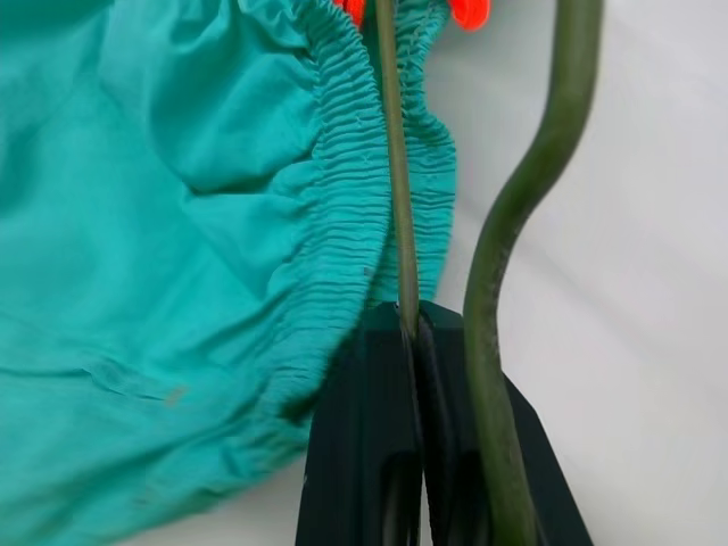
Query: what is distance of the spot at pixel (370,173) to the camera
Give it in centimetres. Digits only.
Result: 10.0
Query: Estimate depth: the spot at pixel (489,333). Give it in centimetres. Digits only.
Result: 6.1
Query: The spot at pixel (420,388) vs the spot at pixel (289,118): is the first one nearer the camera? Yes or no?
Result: yes
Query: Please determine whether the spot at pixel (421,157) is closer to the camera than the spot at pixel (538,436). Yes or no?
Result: no
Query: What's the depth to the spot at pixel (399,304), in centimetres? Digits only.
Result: 8.6
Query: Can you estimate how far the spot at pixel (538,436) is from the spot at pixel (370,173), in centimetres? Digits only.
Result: 6.2
